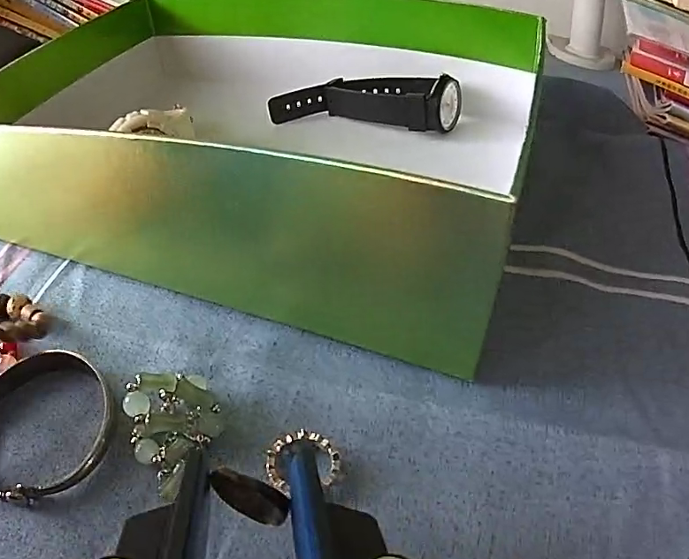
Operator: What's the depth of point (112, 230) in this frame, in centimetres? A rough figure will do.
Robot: 20 cm
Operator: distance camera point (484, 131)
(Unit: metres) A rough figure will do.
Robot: 0.30 m
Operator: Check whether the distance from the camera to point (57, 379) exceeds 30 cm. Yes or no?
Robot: no
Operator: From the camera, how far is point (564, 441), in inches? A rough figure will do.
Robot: 6 in
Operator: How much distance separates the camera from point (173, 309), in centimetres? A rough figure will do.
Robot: 21 cm
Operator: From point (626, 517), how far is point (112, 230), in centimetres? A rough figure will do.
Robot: 21 cm
